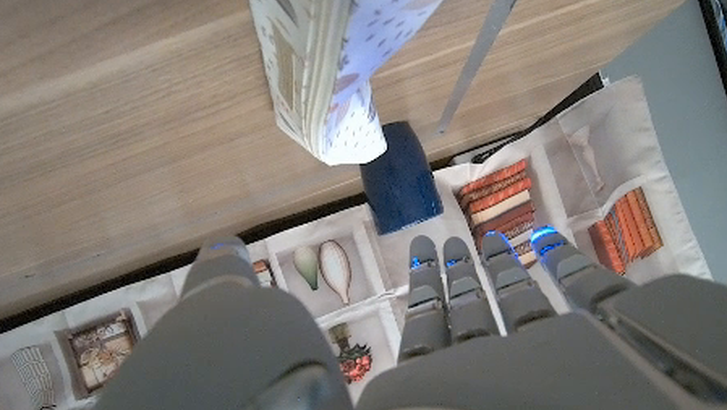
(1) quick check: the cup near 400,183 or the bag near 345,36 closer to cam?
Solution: The bag.
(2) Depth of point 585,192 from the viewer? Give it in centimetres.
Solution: Approx. 66.2 cm.
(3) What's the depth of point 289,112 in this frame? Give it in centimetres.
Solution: Approx. 21.7 cm.
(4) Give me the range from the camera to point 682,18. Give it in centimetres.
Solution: Approx. 147.8 cm.
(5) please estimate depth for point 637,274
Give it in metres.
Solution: Approx. 0.708 m.
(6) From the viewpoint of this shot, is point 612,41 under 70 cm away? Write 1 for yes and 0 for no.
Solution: 1
